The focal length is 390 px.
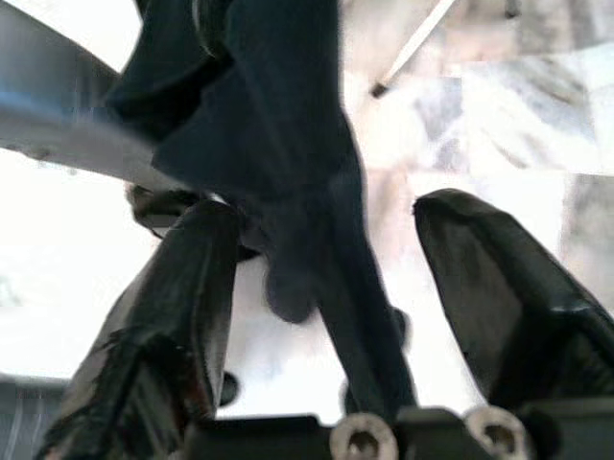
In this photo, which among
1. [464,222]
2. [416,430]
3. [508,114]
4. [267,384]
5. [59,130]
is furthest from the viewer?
[508,114]

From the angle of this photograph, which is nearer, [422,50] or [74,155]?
[74,155]

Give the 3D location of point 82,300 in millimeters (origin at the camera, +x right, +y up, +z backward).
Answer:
(-439, -149, -756)

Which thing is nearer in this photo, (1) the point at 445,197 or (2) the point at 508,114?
(1) the point at 445,197

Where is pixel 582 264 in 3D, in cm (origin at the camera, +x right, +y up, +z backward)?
(56.1, -8.3, -78.5)

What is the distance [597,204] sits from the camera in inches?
32.45

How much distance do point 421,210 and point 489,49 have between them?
1.016 m

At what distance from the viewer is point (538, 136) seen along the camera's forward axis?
868mm

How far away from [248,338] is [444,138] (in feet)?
1.951

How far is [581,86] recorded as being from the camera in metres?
0.906

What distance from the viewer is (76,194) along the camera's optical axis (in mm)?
819

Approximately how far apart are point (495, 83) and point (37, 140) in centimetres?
93.3

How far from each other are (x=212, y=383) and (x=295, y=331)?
0.681 metres

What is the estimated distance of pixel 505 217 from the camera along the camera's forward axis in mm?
77

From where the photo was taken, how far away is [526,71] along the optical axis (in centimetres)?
91.6

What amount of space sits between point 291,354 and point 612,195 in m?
0.760

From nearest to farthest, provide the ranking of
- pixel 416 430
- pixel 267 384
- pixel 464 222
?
pixel 416 430 → pixel 464 222 → pixel 267 384

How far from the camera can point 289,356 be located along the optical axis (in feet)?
2.343

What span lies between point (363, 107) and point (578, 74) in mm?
524

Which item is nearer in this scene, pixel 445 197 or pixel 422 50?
pixel 445 197

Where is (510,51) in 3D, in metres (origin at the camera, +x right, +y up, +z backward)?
(0.492, 0.417, -0.932)

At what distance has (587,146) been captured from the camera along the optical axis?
34.02 inches

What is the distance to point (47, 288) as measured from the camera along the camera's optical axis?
764 millimetres
